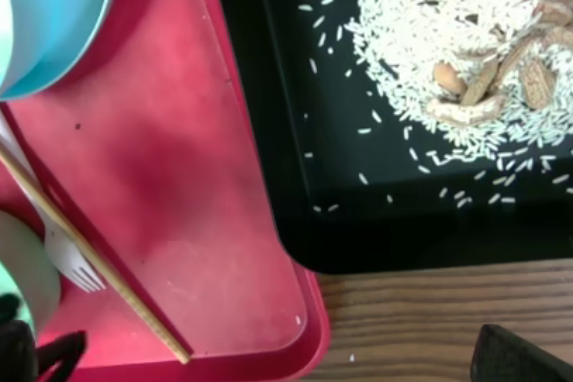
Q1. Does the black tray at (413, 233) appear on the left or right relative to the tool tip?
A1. Right.

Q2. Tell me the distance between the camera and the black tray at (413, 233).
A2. 234 mm.

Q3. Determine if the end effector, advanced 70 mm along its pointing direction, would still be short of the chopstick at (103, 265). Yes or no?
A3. Yes.

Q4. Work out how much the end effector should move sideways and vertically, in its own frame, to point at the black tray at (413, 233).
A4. 81 mm right, 52 mm down.

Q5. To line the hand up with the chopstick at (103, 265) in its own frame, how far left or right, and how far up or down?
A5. 99 mm left, 106 mm down.

